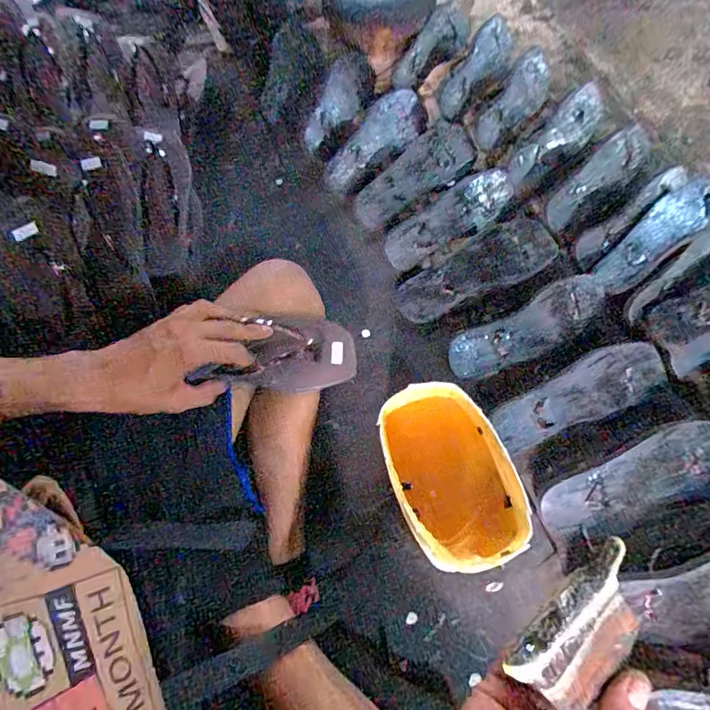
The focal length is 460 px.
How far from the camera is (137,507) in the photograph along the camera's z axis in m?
0.426

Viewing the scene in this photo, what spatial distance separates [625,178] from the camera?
0.696 m

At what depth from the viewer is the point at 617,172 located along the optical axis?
696 mm

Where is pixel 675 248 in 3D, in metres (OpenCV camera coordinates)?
(0.450, -0.150, 0.618)

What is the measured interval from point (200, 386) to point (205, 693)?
0.860 ft

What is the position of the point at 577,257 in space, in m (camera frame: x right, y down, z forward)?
(0.325, -0.141, 0.647)

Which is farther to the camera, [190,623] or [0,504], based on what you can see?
[190,623]

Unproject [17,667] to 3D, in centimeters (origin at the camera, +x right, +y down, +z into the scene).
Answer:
(-18.2, 16.9, 25.9)

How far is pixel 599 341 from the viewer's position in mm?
611

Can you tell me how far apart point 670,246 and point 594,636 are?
1.857 ft

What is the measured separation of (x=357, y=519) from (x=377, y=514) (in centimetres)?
2.4

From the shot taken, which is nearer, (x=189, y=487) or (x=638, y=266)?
(x=189, y=487)

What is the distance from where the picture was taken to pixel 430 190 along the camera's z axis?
70.7 centimetres

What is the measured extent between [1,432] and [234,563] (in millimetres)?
229

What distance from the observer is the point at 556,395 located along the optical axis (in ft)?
1.841

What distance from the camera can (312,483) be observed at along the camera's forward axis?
54.7 cm

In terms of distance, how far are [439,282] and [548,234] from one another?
0.184m

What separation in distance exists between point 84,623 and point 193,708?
0.449 feet

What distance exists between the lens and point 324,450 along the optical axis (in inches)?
21.88

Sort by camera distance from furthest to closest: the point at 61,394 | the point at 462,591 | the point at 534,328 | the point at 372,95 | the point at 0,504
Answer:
the point at 372,95
the point at 534,328
the point at 462,591
the point at 61,394
the point at 0,504

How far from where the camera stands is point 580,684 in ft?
0.853

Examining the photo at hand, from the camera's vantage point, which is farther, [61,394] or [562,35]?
[562,35]

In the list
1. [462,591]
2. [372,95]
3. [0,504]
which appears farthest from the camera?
[372,95]
